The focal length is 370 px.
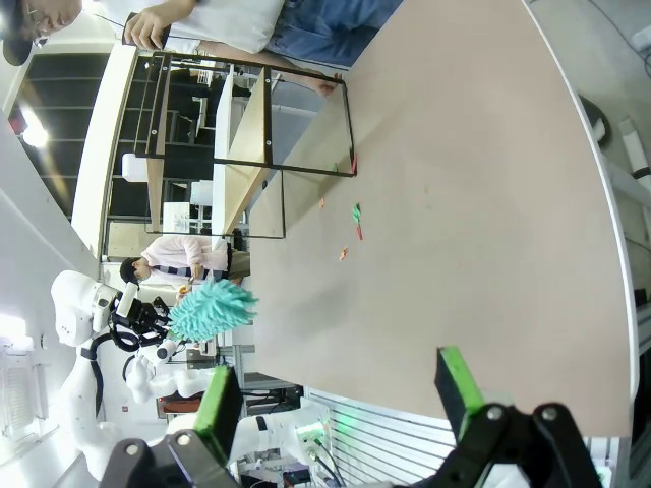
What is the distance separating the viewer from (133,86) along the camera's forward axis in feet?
17.413

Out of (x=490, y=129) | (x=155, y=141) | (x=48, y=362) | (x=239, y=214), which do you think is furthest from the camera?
(x=48, y=362)

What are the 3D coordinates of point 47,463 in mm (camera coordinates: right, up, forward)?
(-2681, -2035, 2335)

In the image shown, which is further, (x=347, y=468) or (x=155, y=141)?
(x=347, y=468)

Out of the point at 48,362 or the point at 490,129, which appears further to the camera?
the point at 48,362

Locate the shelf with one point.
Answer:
(245, 153)

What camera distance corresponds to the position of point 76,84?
4586mm

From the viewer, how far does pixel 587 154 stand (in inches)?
9.60

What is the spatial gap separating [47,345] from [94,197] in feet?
9.219

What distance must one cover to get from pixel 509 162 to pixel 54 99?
6560 mm

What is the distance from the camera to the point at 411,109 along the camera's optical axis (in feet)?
1.544

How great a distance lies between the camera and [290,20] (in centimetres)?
72.2

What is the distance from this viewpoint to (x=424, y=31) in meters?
0.432

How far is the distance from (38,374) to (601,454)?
13.127ft

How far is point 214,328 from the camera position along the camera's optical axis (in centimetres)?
69.4

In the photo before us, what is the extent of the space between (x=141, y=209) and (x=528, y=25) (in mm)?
6315

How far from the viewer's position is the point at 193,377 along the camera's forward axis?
7.366ft

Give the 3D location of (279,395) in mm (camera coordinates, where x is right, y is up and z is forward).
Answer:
(-352, -1081, 2587)
